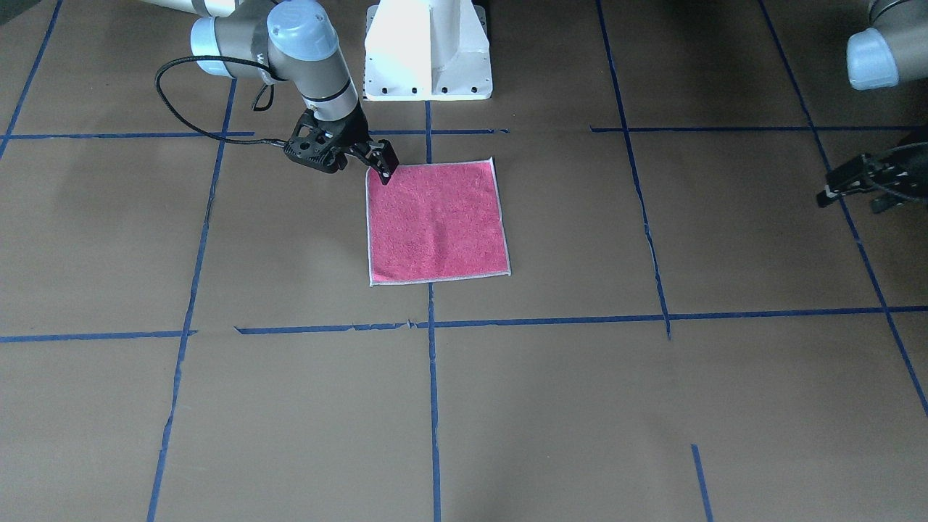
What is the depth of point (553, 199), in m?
0.949
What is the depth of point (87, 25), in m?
1.072
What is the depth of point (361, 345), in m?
0.816
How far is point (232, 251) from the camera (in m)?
0.877
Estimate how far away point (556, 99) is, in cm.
105.0
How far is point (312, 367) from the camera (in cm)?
80.2
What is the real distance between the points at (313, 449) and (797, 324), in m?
0.829
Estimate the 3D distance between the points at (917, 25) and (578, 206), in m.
0.508
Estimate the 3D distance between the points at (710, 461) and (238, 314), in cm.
78.3
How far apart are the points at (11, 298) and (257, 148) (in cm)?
46.5
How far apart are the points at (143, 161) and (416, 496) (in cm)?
78.2
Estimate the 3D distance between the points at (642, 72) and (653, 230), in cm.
38.8
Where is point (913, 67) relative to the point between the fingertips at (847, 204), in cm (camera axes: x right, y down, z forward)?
-2.1, -14.9, -13.3
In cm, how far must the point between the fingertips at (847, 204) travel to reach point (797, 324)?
23.2
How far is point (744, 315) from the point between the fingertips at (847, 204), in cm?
23.5
